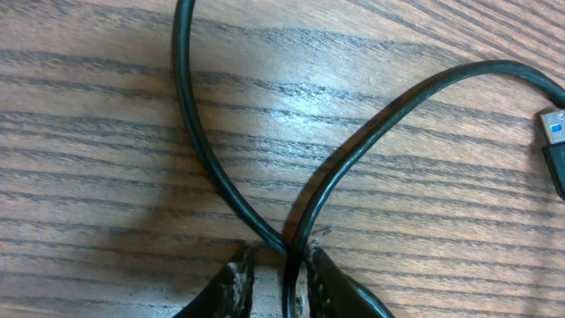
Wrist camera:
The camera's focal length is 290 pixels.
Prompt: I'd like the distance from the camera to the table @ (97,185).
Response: about 3.4 inches

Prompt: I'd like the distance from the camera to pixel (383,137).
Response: about 4.0 inches

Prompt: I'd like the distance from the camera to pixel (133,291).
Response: about 3.6 inches

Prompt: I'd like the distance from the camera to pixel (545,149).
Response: about 4.5 inches

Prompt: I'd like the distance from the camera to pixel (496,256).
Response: about 4.6 inches

